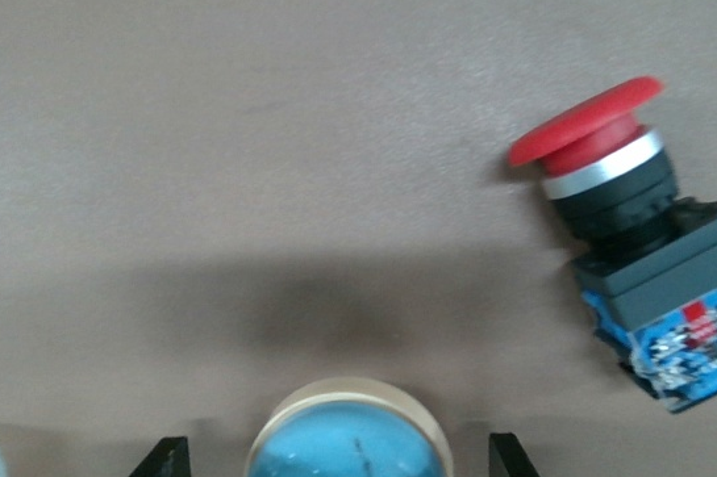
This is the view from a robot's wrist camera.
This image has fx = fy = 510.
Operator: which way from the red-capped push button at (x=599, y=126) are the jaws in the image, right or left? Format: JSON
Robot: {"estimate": "left"}
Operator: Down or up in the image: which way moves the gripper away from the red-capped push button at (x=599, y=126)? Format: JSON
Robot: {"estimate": "down"}
